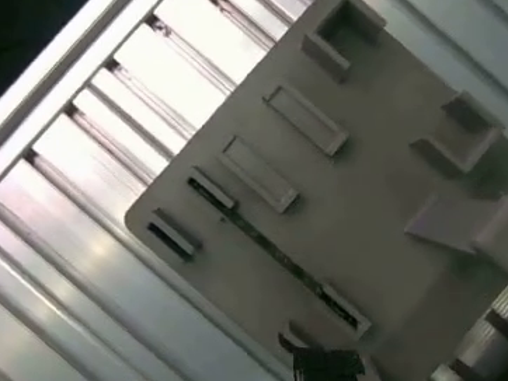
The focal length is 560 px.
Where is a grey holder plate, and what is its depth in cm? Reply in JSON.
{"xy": [390, 167], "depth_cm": 35.9}
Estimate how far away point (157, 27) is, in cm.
37.5
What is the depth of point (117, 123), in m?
0.36
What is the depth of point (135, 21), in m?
0.37
